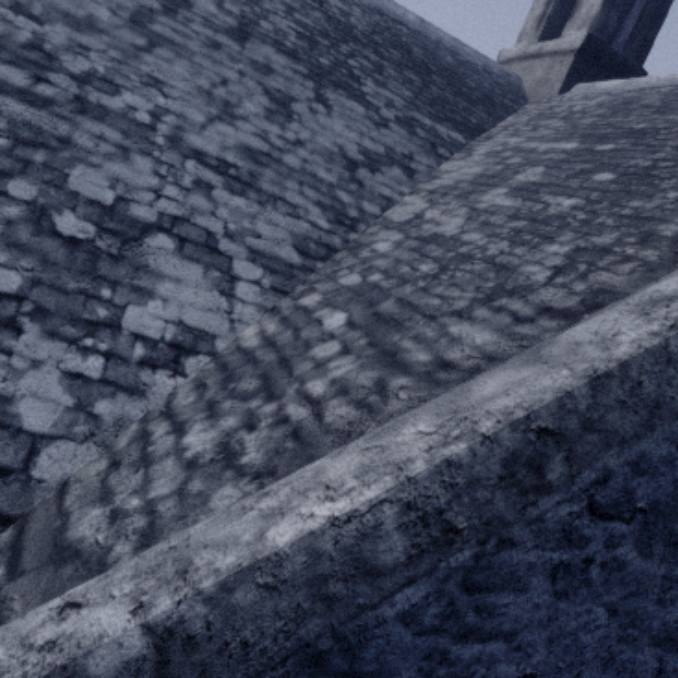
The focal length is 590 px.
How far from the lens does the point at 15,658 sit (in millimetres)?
1813

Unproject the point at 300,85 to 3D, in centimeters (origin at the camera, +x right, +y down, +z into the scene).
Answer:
(-41, -260, 579)

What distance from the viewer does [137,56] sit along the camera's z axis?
15.5 ft

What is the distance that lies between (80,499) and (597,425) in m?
2.34

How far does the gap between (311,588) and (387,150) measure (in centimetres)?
502

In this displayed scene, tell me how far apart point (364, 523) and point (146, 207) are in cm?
300

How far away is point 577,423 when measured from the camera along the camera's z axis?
2.23 metres

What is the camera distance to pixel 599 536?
2406mm

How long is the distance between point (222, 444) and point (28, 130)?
268cm

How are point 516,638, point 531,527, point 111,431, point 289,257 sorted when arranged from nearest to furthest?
point 531,527, point 516,638, point 111,431, point 289,257

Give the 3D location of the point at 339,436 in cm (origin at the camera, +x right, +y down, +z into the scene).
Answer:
(-1, 43, 274)

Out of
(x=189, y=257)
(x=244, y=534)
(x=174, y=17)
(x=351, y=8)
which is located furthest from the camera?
(x=351, y=8)

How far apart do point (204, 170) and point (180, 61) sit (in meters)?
1.25

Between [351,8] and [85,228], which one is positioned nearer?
[85,228]

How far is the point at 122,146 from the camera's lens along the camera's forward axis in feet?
13.9

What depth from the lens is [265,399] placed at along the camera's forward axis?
3216 mm

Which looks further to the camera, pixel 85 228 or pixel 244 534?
pixel 85 228

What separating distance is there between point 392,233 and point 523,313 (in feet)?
6.63

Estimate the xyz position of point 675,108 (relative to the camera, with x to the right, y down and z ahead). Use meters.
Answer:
(3.22, -2.25, 5.76)

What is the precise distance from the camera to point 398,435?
2241 mm

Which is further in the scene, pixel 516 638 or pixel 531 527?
pixel 516 638

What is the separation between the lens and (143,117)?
4.47 m

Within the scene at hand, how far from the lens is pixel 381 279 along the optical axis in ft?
13.7
